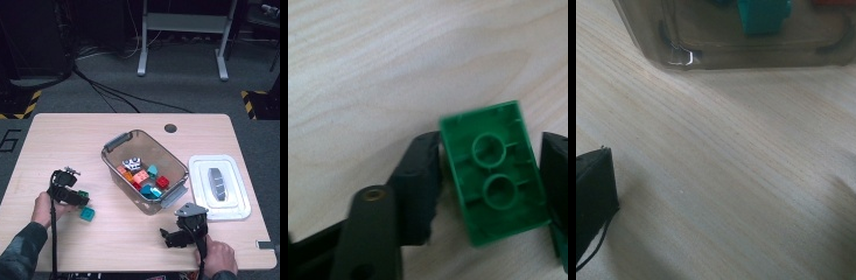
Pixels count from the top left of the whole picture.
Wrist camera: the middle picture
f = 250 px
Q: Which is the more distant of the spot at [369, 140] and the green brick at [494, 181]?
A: The spot at [369, 140]
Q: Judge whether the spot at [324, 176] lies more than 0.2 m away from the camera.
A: No
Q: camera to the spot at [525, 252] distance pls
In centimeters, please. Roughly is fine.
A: Around 11 cm
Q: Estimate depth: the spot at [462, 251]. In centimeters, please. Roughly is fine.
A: Around 11 cm
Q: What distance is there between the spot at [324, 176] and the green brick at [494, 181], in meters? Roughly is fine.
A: Around 0.07 m
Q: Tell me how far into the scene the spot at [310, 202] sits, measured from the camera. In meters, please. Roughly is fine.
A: Around 0.11 m
